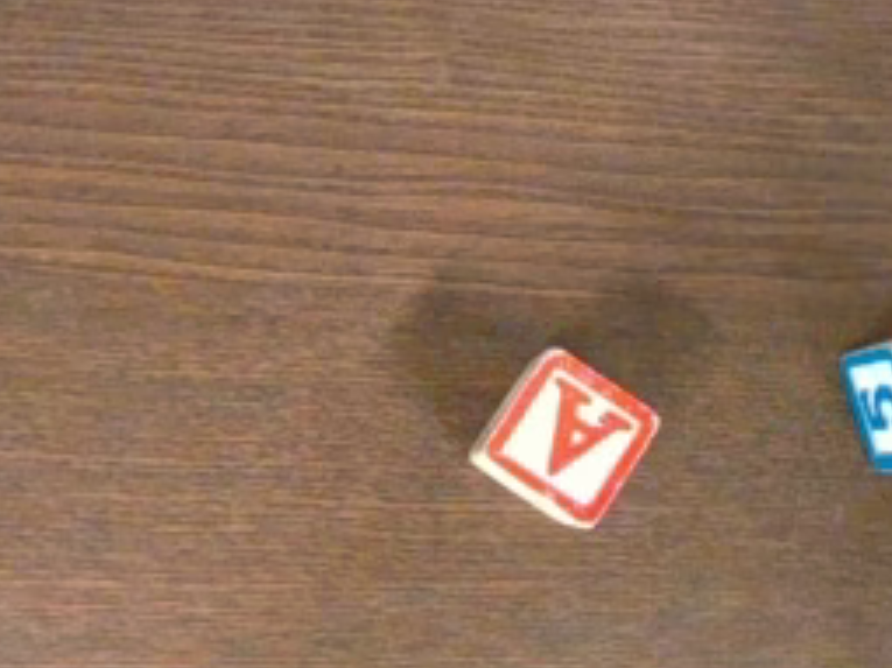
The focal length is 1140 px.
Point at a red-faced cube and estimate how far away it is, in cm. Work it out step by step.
Position in the image: (561, 445)
Opposite edges: (506, 399), (625, 479)
Apparent size = sqrt((625 - 506)**2 + (479 - 399)**2) = 143 px
True size ~ 3.1 cm
Distance = focal length * true size / apparent size = 1140 * 3.1 / 143 = 24.7 cm
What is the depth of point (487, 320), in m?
0.283
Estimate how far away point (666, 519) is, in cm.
28.1
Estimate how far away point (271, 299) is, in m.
0.280
